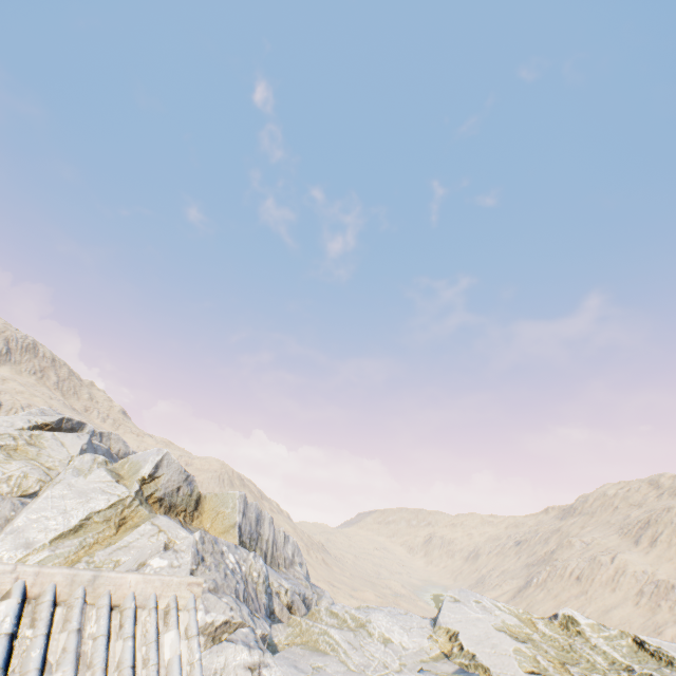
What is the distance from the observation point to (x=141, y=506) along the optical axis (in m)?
20.1

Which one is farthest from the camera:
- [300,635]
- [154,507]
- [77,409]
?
[77,409]

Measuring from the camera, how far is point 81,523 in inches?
714

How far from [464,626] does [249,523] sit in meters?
15.4

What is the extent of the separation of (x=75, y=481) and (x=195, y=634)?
76.8 ft

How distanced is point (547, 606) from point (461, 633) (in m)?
59.7

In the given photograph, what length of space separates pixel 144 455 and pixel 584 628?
83.2 ft

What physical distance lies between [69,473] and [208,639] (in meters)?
15.6

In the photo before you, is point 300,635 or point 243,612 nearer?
point 243,612

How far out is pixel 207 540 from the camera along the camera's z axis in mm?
15750

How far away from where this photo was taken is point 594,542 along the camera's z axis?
74938 mm

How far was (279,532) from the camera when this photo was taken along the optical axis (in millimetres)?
29531

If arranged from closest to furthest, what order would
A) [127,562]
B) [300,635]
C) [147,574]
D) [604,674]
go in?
[147,574], [604,674], [127,562], [300,635]

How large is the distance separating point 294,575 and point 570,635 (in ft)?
68.1

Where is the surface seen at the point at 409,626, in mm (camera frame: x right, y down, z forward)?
(3385, 13715, 16047)

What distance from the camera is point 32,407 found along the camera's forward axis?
5622 cm

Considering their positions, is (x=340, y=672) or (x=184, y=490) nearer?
(x=340, y=672)

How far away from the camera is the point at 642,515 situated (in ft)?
259

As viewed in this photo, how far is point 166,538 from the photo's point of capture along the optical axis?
18.0 m

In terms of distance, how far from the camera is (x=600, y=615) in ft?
159

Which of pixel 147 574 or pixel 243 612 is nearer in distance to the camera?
pixel 147 574

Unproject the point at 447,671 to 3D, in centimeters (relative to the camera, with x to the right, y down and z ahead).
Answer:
(412, 1255, 1273)

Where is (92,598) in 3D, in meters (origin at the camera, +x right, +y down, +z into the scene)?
(-1.73, 1.83, 2.38)
